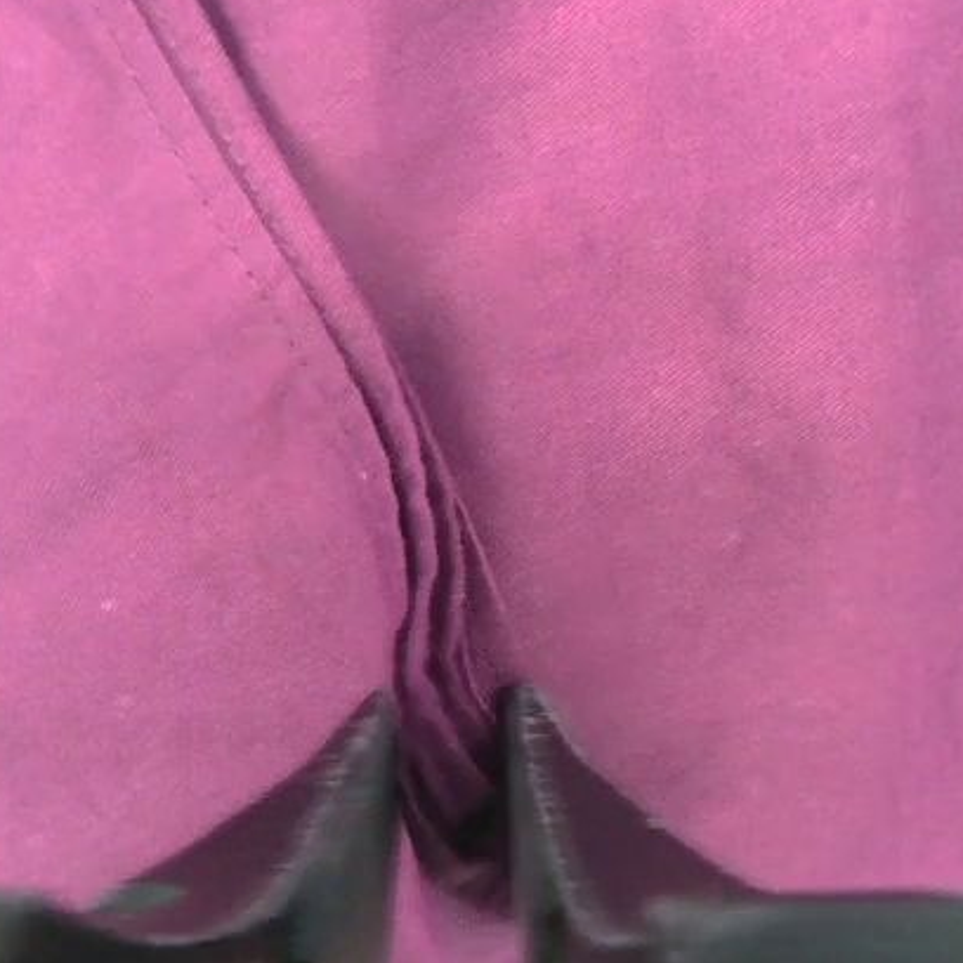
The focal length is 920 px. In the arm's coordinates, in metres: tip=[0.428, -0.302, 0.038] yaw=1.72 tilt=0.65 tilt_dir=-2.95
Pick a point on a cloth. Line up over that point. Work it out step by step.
Cloth: at (426, 536)
Where the gripper would land: (460, 695)
Error right in the picture ≈ -0.005 m
Error up in the picture ≈ 0.027 m
Picture right, in the arm's axes = (cos(yaw), sin(yaw)) = (cos(1.72), sin(1.72)) = (-0.149, 0.989)
Picture up, in the arm's axes = (-sin(yaw), cos(yaw)) = (-0.989, -0.149)
Move = error right * picture right + error up * picture up = -0.005 * (-0.149, 0.989) + 0.027 * (-0.989, -0.149) = (-0.026, -0.009) m
Goal = tip + move = (0.428, -0.302) + (-0.026, -0.009) = (0.402, -0.311) m
Distance to move = sqrt((-0.026)^2 + (-0.009)^2) = 0.028 m
Lined up already (within 0.02 m)? 0.028 >= 0.02, so no
